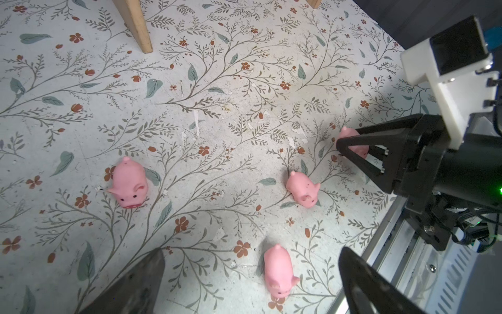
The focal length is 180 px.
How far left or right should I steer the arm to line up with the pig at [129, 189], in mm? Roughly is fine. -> left: 120 mm
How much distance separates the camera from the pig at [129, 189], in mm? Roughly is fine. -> roughly 177 mm
